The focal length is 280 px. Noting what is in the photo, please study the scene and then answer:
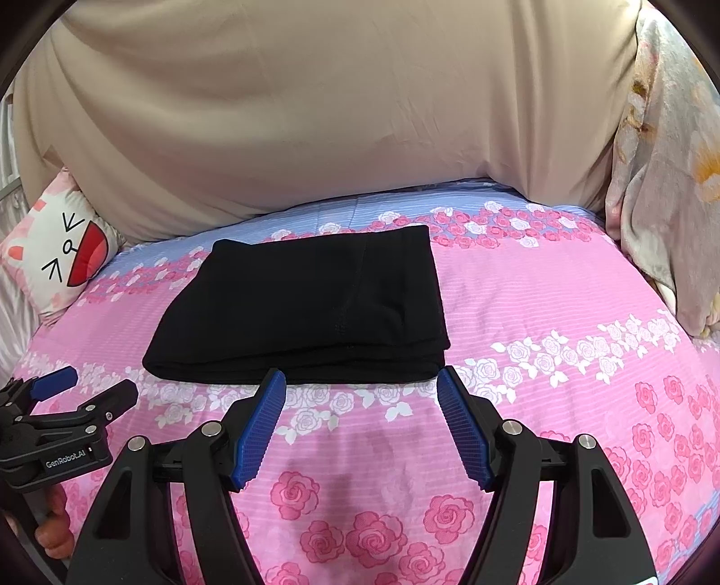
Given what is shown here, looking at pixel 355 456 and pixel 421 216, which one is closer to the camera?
pixel 355 456

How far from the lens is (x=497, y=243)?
0.402m

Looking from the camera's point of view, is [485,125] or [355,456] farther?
[485,125]

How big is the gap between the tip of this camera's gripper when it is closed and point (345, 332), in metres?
0.098

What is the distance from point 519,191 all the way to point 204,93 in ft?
2.015

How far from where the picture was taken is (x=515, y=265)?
1.165 feet

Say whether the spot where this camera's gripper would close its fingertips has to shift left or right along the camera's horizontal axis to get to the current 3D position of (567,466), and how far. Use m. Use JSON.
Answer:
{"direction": "right", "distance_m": 0.064}

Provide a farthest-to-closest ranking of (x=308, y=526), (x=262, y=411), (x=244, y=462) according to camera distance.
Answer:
(x=308, y=526), (x=262, y=411), (x=244, y=462)

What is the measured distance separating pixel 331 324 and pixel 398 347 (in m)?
0.059

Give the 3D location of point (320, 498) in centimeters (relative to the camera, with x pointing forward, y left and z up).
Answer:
(16.0, 3.2, -14.4)

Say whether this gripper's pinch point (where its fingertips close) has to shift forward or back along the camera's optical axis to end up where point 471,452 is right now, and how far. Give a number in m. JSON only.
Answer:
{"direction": "back", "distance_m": 0.054}

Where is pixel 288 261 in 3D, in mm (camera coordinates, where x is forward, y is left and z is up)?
(330, 94, 46)

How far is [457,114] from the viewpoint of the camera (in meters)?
0.374

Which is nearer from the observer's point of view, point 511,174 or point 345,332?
point 345,332

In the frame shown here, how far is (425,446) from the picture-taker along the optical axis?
0.184 metres

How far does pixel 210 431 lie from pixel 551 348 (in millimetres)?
290

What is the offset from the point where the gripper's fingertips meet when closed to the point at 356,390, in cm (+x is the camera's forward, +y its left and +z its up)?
(10.5, 0.8, -4.4)

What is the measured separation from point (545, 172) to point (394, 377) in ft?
1.602

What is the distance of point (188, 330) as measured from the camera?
251mm

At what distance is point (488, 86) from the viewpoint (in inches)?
13.06

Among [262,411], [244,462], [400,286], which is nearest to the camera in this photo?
[244,462]

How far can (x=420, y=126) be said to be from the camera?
390mm

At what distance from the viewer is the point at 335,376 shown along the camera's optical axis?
0.238 metres

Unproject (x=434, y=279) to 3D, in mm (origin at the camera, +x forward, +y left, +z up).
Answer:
(272, -70, 19)

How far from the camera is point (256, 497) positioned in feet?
0.521

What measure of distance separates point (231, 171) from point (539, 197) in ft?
1.957

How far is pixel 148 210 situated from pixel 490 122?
2.347ft
